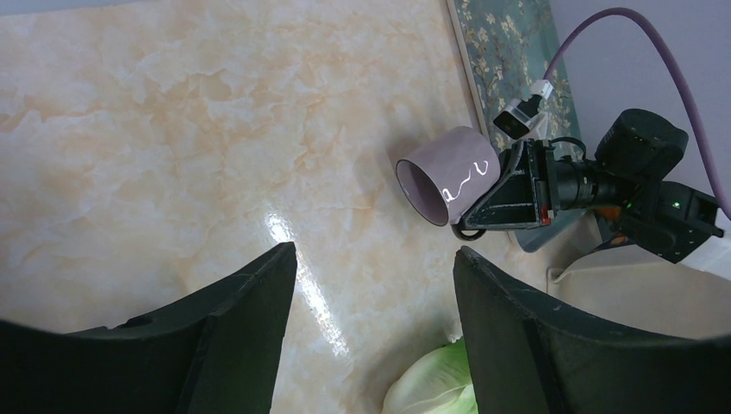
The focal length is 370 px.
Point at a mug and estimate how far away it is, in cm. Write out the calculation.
Position in the image: (447, 172)
Edges: (410, 202), (494, 150)
Apparent span = √((494 − 410)² + (202 − 150)²) = 99 px
Physical span ≈ 11.3 cm
Depth = focal length × physical span ÷ apparent span = 370 × 11.3 ÷ 99 = 42.2 cm
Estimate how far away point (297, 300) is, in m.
0.364
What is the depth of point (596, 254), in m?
0.647
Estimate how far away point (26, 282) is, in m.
0.248
